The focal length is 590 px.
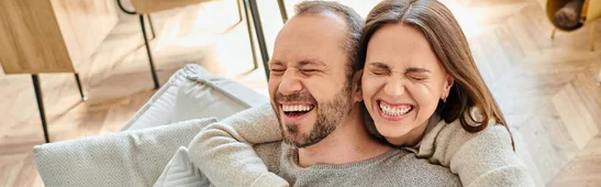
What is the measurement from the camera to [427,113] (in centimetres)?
92

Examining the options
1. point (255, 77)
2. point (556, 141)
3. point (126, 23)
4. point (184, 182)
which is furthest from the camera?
point (126, 23)

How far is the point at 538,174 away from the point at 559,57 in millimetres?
770

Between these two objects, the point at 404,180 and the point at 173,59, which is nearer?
the point at 404,180

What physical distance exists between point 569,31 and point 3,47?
85.1 inches

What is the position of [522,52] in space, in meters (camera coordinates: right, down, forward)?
(0.92, -0.17, 2.46)

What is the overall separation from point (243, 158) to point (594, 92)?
63.6 inches

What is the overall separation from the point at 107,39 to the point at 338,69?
2.29 m

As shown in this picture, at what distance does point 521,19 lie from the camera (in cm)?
273

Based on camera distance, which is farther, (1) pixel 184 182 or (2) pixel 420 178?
(1) pixel 184 182

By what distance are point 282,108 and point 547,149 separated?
1.23 m

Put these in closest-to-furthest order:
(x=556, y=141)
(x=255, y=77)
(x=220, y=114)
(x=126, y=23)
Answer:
1. (x=220, y=114)
2. (x=556, y=141)
3. (x=255, y=77)
4. (x=126, y=23)

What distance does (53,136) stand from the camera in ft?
7.40

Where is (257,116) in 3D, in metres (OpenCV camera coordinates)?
(-0.09, 0.04, 1.17)

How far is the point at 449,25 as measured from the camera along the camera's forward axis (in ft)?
2.98

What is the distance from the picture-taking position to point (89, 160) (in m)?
1.19

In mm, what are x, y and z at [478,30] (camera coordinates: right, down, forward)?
(803, -285, 2668)

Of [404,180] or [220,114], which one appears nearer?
[404,180]

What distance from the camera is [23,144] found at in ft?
7.37

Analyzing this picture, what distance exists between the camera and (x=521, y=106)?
6.98 feet

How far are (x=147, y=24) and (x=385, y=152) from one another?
2221 mm

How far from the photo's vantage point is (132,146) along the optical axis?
122 centimetres

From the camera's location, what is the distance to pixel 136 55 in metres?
2.81
